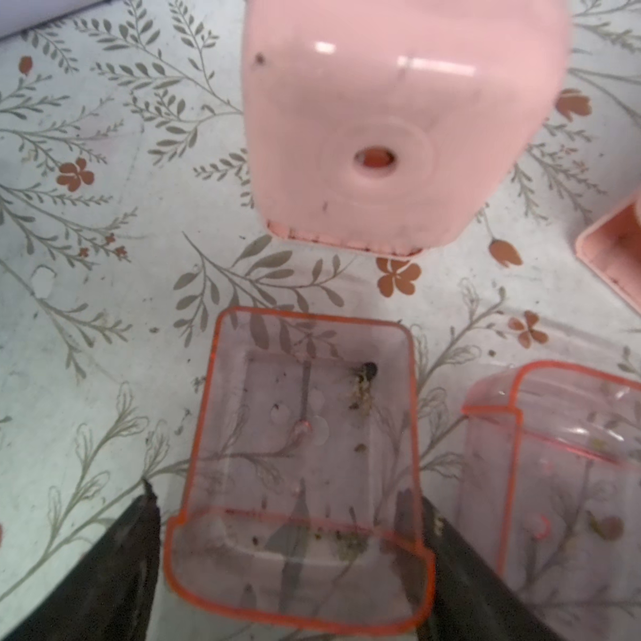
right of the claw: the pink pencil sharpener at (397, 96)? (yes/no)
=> Yes
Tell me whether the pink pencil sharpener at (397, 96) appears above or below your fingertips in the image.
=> Above
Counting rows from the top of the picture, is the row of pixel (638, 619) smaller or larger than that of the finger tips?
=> Larger
